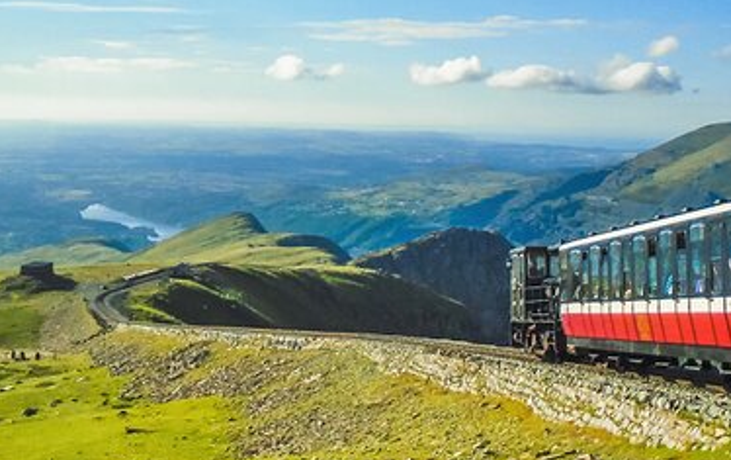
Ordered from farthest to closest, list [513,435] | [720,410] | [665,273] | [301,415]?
[301,415]
[665,273]
[513,435]
[720,410]

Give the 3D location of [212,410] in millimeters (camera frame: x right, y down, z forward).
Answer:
(-7774, 9154, 57656)

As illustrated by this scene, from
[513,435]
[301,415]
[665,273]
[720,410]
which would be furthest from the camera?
[301,415]

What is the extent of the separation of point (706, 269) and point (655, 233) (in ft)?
15.6

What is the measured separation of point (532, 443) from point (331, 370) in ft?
82.8

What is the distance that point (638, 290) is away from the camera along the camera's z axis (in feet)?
142

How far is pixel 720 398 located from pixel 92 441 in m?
31.6

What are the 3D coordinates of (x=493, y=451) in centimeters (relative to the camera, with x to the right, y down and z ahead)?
(371, 633, 3184)

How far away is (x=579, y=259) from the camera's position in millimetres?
52310

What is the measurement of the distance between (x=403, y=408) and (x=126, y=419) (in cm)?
2141

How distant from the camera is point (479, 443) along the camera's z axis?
33385 mm

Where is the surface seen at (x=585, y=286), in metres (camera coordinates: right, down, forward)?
(10.27, 2.66, 50.83)

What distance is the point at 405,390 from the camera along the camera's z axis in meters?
45.7

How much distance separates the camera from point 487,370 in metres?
42.0

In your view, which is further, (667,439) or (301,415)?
(301,415)

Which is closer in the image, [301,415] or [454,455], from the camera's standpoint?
[454,455]

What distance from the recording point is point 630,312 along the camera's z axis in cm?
4419

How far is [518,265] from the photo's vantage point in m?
67.3

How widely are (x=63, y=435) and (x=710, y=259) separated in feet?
114

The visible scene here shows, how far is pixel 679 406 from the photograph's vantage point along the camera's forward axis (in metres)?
29.0

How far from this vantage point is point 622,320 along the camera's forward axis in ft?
148

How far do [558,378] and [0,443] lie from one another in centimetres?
3349

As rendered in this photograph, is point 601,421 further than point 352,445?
No
